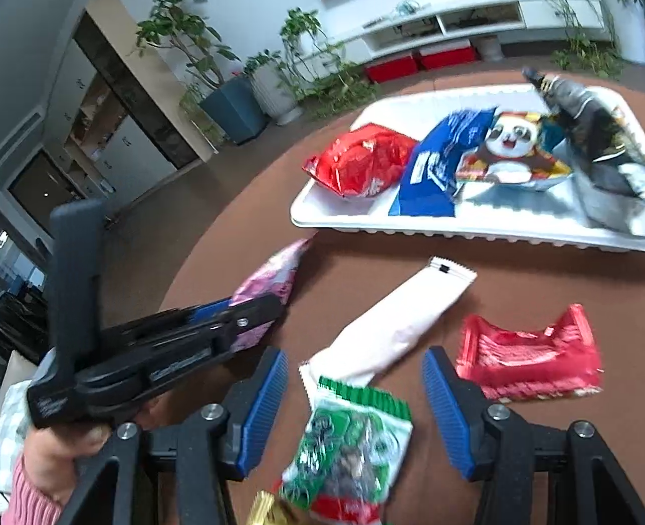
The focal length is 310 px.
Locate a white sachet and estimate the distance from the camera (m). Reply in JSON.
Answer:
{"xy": [392, 323], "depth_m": 0.153}

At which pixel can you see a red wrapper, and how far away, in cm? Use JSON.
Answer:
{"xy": [528, 358], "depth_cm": 10.6}

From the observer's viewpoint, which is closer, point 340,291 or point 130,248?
point 340,291

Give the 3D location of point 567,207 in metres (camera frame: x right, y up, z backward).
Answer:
(0.155, 0.038, -0.149)

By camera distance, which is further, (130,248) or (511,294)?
(130,248)

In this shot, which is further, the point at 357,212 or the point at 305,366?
the point at 357,212

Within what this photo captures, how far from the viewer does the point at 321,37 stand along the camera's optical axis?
1585 mm

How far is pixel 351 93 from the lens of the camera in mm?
1663

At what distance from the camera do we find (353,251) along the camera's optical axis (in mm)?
227

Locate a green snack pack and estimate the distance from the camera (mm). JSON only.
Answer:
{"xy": [348, 447], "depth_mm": 117}

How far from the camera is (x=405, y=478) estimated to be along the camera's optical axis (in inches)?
4.46

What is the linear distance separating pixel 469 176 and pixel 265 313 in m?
0.16

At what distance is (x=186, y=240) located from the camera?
1702 mm

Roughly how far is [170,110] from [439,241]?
278.8cm

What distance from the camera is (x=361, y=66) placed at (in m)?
1.63

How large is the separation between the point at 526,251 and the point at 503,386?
8.6 cm

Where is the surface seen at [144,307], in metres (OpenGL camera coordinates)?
(-1.019, -0.239, -1.523)

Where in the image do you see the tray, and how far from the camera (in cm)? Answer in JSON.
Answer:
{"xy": [493, 232], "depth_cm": 14.1}

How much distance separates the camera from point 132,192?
3204 mm

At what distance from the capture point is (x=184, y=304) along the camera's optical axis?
1.016 ft

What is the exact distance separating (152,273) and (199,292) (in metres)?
1.70
